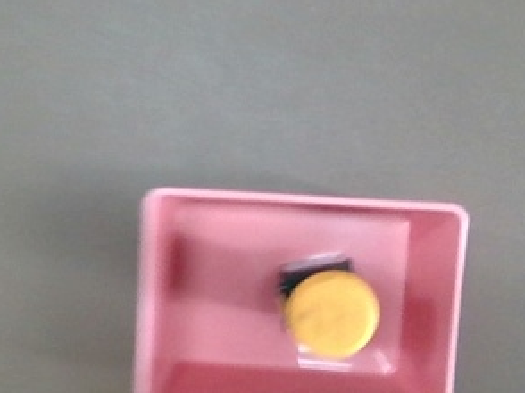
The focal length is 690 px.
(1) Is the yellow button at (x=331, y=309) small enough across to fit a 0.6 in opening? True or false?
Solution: False
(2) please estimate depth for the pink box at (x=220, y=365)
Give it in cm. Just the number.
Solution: 38.9
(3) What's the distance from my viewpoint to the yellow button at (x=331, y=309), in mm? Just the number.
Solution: 303
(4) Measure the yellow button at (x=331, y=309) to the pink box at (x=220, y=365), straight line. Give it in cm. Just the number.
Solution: 10.5
